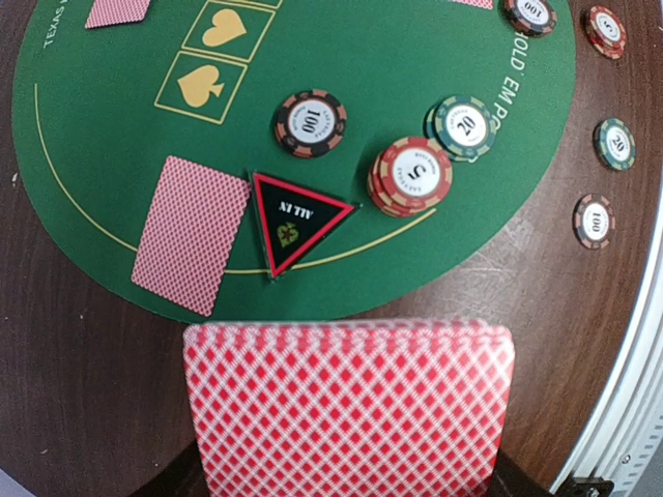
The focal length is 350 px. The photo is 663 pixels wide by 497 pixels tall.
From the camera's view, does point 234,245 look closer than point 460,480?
No

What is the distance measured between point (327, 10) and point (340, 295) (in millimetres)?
187

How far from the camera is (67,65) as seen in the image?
194 mm

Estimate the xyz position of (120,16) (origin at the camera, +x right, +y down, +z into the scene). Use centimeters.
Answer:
(-17.1, -18.9, 18.8)

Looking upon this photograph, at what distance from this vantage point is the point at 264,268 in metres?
0.206

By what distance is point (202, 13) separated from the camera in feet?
0.628

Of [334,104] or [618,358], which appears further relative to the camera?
[618,358]

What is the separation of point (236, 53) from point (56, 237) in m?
0.191

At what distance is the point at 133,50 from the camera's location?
7.62 inches

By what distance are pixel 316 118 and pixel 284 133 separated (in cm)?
2.0

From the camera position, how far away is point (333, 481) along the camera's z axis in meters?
0.061

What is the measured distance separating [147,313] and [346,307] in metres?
0.136

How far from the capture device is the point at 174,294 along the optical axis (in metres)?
0.208

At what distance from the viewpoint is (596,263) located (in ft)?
0.676

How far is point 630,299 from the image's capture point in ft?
0.683

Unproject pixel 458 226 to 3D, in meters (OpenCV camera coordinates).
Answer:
(0.072, -0.020, 0.203)

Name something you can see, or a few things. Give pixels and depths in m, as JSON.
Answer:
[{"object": "single card", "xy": [191, 233], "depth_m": 0.204}, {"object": "black triangular marker", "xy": [295, 217], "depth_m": 0.193}]

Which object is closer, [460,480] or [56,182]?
[460,480]
